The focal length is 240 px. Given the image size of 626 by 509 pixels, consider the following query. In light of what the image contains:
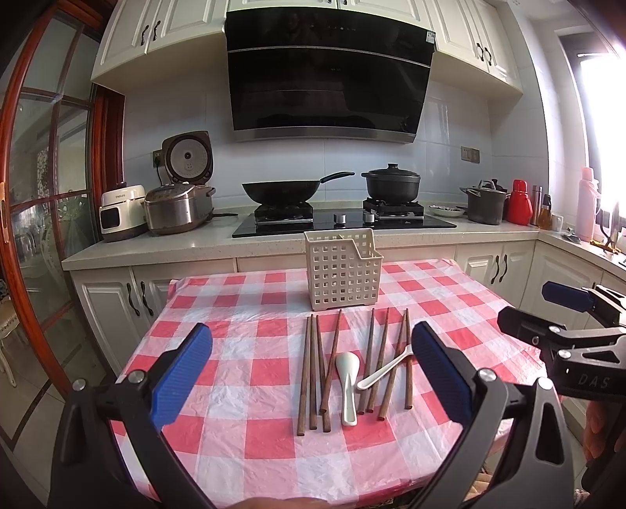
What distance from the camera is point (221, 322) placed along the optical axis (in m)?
0.446

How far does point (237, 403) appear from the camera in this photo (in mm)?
265

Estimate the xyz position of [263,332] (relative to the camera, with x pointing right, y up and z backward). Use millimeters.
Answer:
(-89, -136, -421)

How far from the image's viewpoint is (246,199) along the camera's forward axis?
118.9 centimetres

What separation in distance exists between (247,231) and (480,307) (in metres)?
0.696

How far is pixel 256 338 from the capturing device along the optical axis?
1.316 ft

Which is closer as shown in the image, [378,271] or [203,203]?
[378,271]

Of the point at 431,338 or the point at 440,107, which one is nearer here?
the point at 431,338

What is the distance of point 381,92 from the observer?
891 millimetres

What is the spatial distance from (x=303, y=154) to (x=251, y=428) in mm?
1172

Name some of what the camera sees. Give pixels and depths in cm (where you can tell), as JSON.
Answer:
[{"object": "wok", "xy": [282, 190], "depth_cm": 81.8}, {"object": "wood-framed glass door", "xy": [51, 196]}, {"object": "cream lattice utensil basket", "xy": [342, 270], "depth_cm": 46.3}, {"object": "black pot", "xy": [391, 182], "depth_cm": 86.8}, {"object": "red-and-white checked tablecloth", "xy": [243, 392], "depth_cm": 28.5}, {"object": "kitchen counter", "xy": [157, 245], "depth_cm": 69.3}]

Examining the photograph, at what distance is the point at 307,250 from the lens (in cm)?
46.0

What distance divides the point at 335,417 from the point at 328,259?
281 millimetres

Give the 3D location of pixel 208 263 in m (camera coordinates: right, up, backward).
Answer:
(-0.306, -0.018, -0.668)

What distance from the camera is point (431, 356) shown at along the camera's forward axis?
0.299 ft

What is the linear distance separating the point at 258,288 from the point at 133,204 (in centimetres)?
73.5

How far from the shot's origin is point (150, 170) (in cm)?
105.8

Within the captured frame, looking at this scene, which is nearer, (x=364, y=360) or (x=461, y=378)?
(x=461, y=378)
